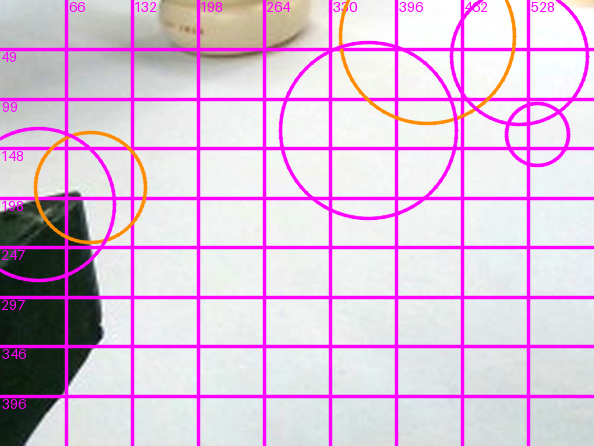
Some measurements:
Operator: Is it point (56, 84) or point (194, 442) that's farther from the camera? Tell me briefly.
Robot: Probably point (56, 84).
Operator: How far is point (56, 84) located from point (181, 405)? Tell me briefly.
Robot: 27.0 cm or so.
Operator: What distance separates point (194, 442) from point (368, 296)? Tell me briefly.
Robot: I'd say 7.2 cm.
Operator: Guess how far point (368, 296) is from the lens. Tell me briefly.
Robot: Roughly 19.1 cm.
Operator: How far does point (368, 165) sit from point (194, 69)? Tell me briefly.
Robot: About 16.2 cm apart.
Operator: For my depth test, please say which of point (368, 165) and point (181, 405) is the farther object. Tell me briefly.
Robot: Point (368, 165) is the farther one.
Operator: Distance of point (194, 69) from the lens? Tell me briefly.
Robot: The depth is 36.2 cm.
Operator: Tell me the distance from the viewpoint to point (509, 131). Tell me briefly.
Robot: Its depth is about 26.4 cm.
